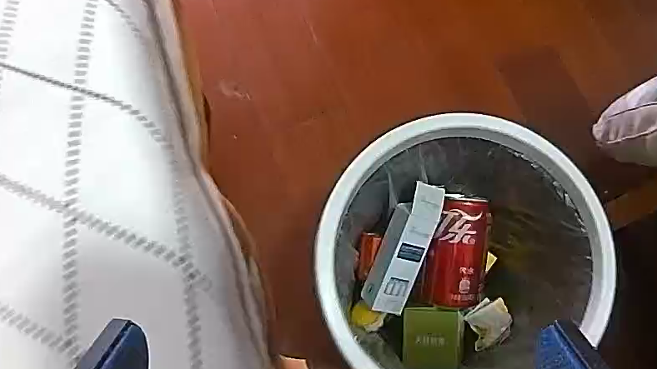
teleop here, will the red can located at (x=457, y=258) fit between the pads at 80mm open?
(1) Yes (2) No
1
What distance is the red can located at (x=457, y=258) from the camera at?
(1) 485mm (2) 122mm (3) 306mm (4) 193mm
1
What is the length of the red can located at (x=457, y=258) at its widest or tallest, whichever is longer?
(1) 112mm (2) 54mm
1
